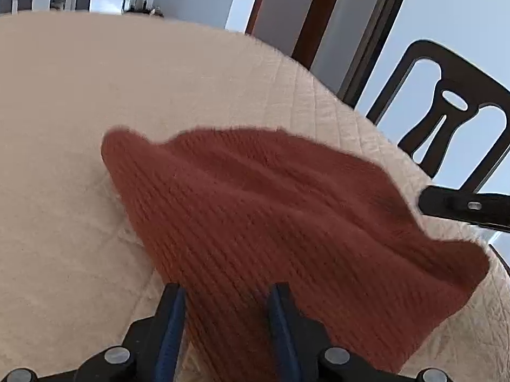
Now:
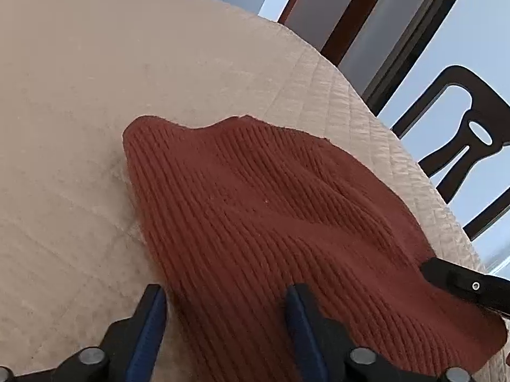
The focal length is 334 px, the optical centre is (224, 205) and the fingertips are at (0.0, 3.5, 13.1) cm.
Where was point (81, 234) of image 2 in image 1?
[73, 241]
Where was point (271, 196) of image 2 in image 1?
[247, 187]
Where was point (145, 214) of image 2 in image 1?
[130, 217]
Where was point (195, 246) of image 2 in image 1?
[180, 237]
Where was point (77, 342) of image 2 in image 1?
[82, 331]
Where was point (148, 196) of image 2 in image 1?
[126, 200]
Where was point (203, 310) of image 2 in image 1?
[193, 289]
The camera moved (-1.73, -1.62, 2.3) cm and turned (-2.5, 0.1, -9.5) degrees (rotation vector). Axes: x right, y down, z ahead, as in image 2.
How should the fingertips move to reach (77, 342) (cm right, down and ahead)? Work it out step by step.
In image 1: (82, 331)
Lens distortion: too large to triangulate
Depth: about 11.5 cm
Right of the camera: about -5.8 cm
Down from the camera: about 5.4 cm
Offset = (right, down, depth) - fingertips = (-5.8, 5.4, 11.5) - (0.0, 3.5, 13.1) = (-5.8, 1.9, -1.6) cm
Between the fingers? no
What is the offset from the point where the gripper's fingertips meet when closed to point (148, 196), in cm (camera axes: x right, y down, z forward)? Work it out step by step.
In image 1: (126, 200)
Lens distortion: small
Corrected for the turn = (126, 200) rotated by (2.5, -0.1, 9.5) degrees = (128, 169)
Shift in y = 169 - 196 = -27 px
Pixels from centre = 169 - 205 = -36 px
Depth = (focal length * move down - pixels from centre * move ahead) / shift = (334 * (-1.62) - (-36) * 2.3) / (-27) = (-541.08 - (-82.8)) / (-27) = -458.28 / (-27) = 17.0 cm
Right of the camera = (x - centre x) * depth / focal length = (148 - 224) * 17.0 / 334 = -3.9 cm
Down from the camera = (y - centre y) * depth / focal length = (196 - 205) * 17.0 / 334 = -0.5 cm
Offset = (right, down, depth) - fingertips = (-3.9, -0.5, 17.0) - (0.0, 3.5, 13.1) = (-3.9, -4.0, 3.9) cm
Between the fingers? no
